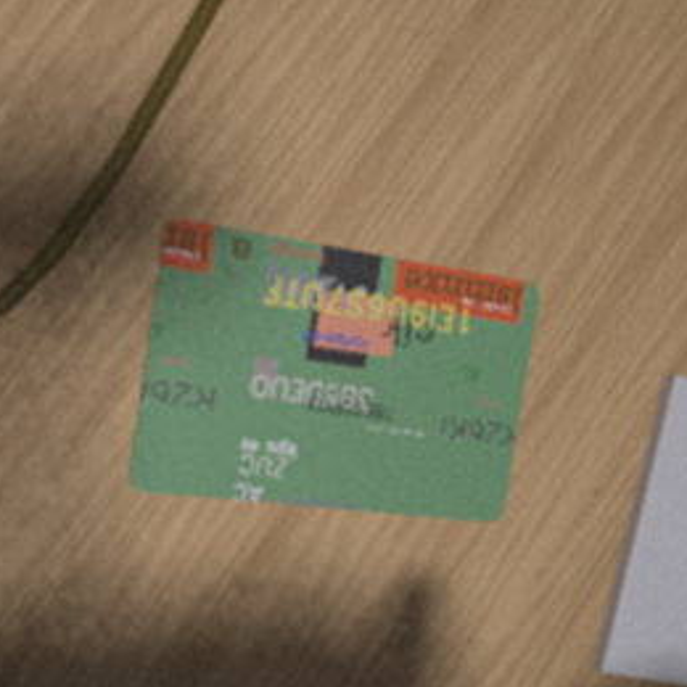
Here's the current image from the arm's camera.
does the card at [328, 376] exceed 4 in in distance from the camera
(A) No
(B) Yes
B
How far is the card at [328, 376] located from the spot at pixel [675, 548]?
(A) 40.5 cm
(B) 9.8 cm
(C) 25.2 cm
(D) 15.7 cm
B
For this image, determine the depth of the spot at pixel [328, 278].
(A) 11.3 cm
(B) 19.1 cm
B
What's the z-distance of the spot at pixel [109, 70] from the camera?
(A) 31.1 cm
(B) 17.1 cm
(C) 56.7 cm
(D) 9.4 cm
B
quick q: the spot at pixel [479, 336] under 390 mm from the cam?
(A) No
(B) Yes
B
